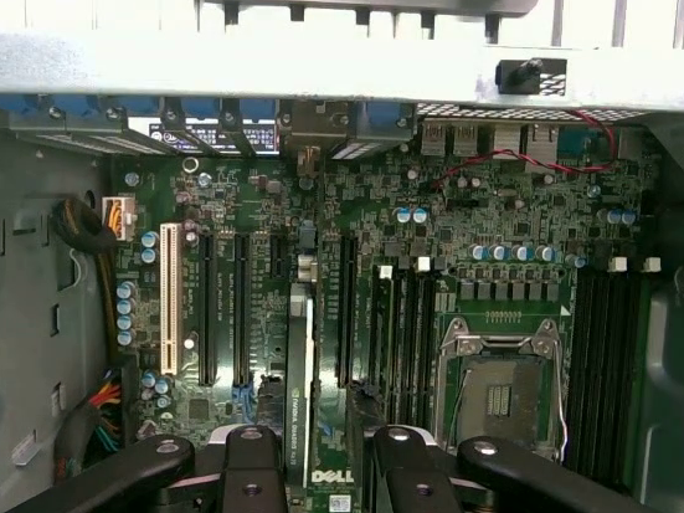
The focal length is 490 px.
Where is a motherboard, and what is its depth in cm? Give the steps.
Pixel: (414, 285)
Endpoints: (136, 355), (643, 299)
Apparent size = √((643 - 136)² + (355 - 299)²) = 510 px
Real size ≈ 30.5 cm
Distance from the camera = focal length · real size / apparent size = 490 · 30.5 / 510 = 29.3 cm
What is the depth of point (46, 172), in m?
0.22
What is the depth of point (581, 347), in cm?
29.5
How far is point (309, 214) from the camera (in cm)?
28.5
